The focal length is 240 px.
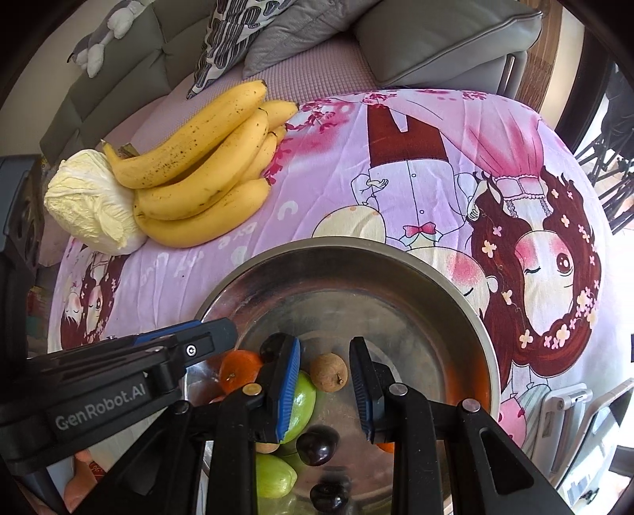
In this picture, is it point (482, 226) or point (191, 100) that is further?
point (191, 100)

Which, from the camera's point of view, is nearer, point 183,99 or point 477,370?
point 477,370

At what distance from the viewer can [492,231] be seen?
0.164 metres

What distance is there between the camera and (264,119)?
0.626 ft

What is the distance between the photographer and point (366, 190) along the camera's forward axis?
0.209m

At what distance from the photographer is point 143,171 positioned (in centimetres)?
17.1

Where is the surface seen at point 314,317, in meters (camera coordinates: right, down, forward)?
(-0.005, 0.030, 0.187)

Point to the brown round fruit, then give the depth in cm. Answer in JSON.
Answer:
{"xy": [329, 372], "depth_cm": 15.0}

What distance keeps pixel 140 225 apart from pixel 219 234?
0.109m

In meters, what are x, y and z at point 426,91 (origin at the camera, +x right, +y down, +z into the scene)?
(0.147, -0.263, 0.241)

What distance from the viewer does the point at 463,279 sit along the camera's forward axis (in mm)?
160

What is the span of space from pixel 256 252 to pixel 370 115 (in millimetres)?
211

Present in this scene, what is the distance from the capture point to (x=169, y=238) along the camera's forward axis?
0.756 ft

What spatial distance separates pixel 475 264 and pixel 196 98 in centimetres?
59.7

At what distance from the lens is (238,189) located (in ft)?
0.723

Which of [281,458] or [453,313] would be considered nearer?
[453,313]

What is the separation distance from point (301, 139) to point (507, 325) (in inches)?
11.16

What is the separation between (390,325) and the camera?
0.170 metres
